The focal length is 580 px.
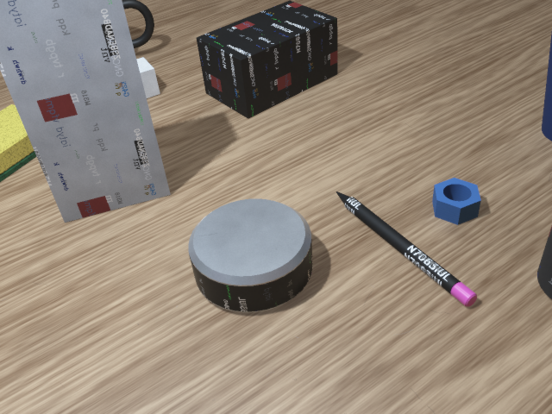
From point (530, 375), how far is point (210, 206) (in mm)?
265

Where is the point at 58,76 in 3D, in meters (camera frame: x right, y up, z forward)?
(-0.151, 0.090, 0.401)

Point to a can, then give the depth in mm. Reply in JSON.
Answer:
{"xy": [251, 255], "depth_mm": 381}

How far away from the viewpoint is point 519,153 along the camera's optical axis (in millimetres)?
500

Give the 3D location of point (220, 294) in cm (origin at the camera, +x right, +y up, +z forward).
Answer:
(-3.6, -5.7, 37.9)

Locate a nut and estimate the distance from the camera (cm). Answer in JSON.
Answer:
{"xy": [456, 209], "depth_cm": 43.0}

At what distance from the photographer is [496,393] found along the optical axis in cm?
33.1

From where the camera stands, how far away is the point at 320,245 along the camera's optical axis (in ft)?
1.42

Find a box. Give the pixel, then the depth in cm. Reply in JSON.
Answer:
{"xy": [268, 57], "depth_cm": 55.6}

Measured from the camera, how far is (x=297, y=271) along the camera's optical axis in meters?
0.38

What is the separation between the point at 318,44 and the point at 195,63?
0.539ft

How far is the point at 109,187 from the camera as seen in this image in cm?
46.8

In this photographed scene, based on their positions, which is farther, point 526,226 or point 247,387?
point 526,226

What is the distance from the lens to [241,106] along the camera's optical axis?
57.4cm

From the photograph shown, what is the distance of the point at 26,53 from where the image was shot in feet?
1.26

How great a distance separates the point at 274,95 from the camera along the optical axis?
1.918 ft

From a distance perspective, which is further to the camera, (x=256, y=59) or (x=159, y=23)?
(x=159, y=23)

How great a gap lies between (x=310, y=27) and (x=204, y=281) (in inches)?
12.26

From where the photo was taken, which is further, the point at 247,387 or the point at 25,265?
the point at 25,265

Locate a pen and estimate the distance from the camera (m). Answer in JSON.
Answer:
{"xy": [410, 251], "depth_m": 0.407}

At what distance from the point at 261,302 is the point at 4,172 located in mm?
296
